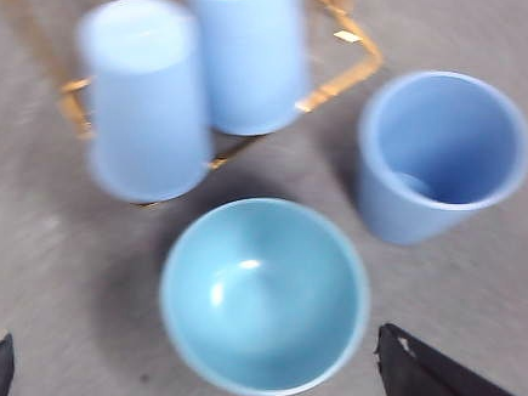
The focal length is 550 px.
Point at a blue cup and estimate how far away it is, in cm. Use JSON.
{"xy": [446, 143], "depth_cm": 35.4}
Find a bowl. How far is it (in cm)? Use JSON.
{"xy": [265, 289], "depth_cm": 37.6}
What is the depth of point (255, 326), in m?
0.37
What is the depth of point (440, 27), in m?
0.45
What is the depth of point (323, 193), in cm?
41.1
